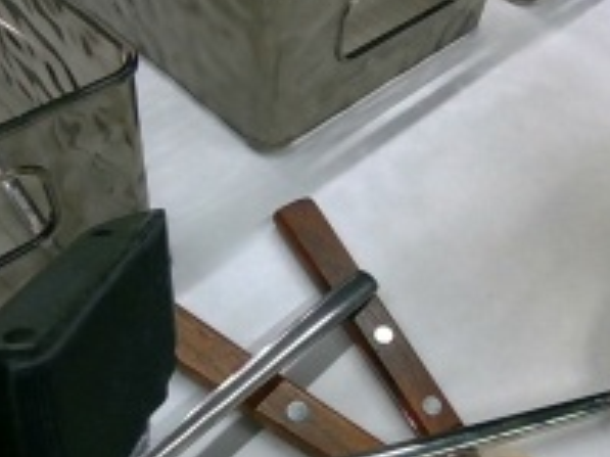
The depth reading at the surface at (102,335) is 8 cm.
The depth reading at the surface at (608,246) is 25 cm.
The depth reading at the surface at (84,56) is 21 cm.
